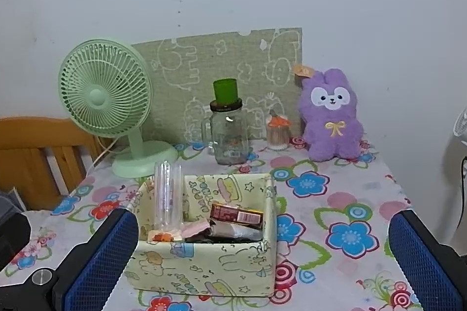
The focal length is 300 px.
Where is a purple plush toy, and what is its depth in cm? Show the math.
Pixel: (326, 105)
Edges: (304, 120), (356, 111)
Apparent size = sqrt((356 - 304)**2 + (120 - 111)**2) = 53 px
True size ~ 12.1 cm
Depth = focal length * true size / apparent size = 300 * 12.1 / 53 = 68.5 cm
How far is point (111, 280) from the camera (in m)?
0.083
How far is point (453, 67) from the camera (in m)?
0.732
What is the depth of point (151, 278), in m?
0.329
